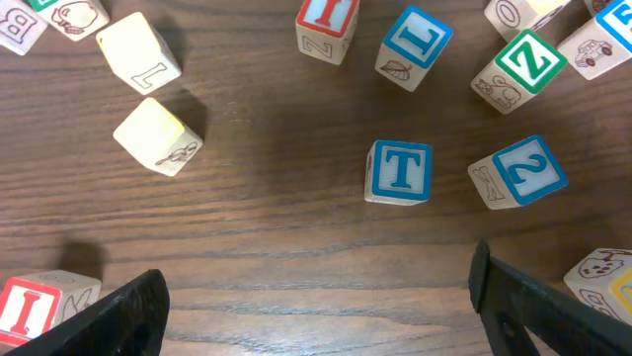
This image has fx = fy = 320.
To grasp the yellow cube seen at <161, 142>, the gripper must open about 40 mm.
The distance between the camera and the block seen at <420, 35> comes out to 178 mm.
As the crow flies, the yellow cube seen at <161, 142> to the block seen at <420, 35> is 155 mm.
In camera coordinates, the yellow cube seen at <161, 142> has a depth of 173 mm.
